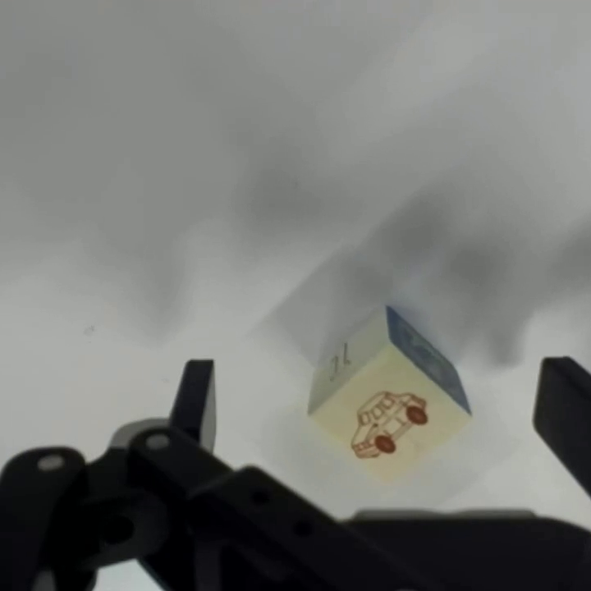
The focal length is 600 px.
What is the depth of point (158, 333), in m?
0.190
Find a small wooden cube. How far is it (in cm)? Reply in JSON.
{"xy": [387, 396], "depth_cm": 15.4}
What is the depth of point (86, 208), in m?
0.180
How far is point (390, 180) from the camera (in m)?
0.164
